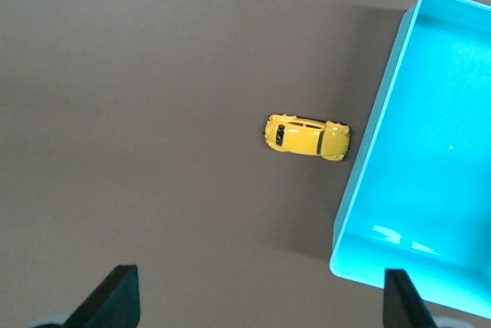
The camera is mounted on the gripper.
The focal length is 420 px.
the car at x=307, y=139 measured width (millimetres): 44
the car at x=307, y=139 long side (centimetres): 10.5
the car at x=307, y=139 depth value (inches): 20.0
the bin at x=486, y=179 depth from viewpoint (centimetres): 54.5
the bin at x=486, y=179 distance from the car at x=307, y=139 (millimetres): 244
